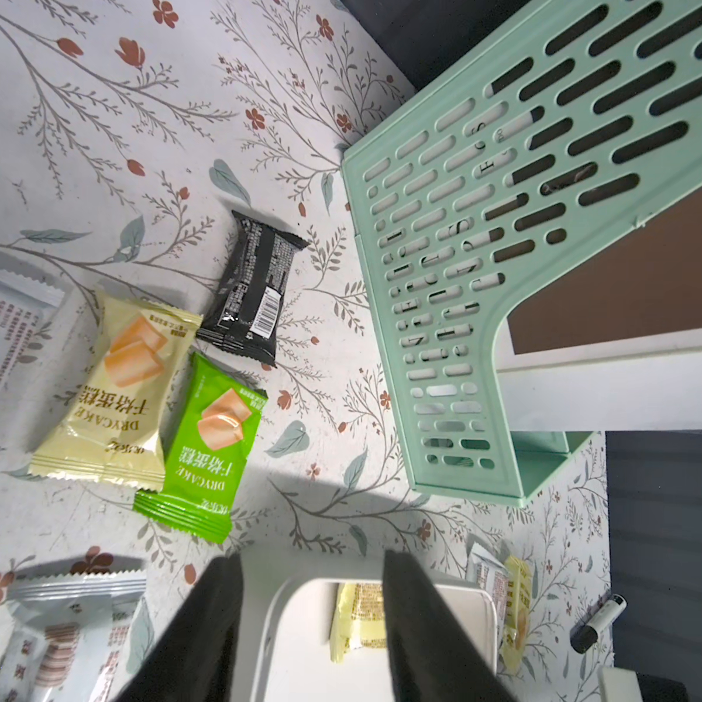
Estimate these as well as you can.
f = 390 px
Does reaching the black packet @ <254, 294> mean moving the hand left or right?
left
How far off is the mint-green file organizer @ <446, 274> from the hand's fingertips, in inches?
8.6 in
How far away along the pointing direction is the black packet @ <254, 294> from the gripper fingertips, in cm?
16.0 cm
